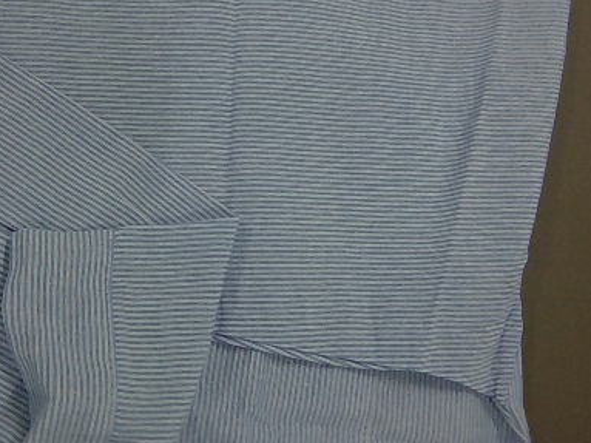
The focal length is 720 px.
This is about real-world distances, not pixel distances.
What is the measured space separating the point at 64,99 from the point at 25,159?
0.107ft

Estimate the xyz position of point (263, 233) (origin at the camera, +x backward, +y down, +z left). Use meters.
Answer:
(-0.335, 0.006, 0.015)

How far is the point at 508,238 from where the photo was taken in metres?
0.369

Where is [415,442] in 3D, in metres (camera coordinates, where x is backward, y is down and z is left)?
(-0.346, 0.103, -0.056)

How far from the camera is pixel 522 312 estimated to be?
0.376m

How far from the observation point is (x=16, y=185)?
0.303 meters

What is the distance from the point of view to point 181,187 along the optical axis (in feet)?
1.071

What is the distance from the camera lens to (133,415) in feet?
0.984

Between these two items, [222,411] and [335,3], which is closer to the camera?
[222,411]

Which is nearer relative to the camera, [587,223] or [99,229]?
[99,229]

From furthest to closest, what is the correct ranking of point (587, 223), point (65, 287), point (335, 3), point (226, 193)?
point (587, 223), point (335, 3), point (226, 193), point (65, 287)

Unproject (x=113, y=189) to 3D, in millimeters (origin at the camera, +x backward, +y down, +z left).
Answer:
(-314, -14, 81)

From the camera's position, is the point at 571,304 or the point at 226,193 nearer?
the point at 226,193

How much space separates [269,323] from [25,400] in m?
0.109

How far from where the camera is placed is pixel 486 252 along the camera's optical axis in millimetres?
365

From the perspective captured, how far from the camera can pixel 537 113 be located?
38.7 cm

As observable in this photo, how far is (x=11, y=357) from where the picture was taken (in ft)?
0.955

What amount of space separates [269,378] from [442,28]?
0.660ft

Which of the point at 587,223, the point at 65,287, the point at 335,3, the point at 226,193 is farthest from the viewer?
the point at 587,223

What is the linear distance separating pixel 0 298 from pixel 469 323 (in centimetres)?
21.7

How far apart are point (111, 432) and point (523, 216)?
0.223 metres

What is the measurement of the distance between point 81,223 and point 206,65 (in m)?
0.096

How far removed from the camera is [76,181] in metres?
0.312
